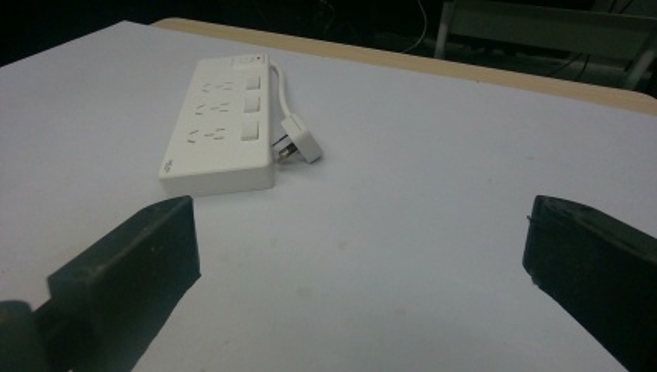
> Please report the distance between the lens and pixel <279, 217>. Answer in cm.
Its depth is about 25.3cm.
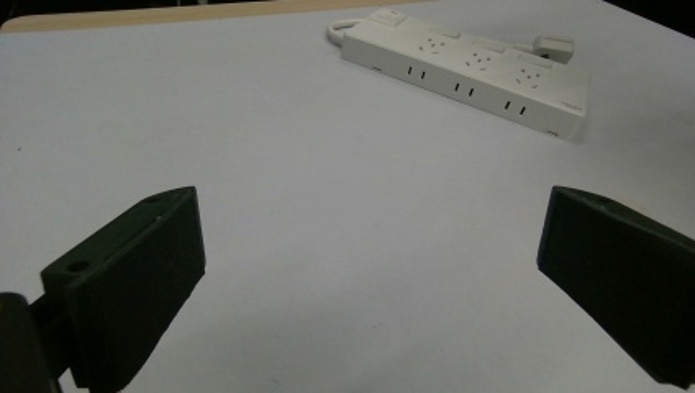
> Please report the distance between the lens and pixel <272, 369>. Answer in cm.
Its depth is about 14.6cm.
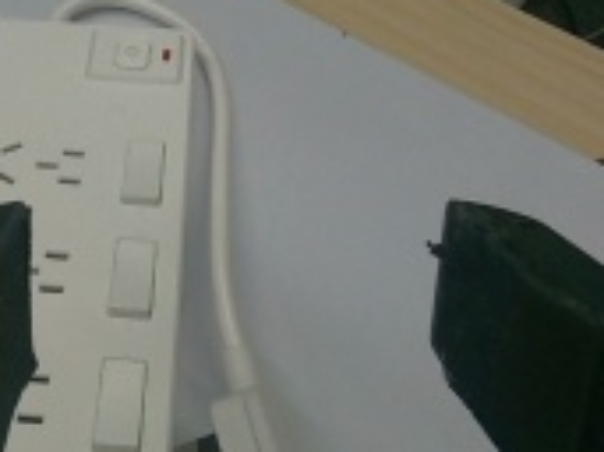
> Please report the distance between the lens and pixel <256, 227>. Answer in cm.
Its depth is about 30.1cm.
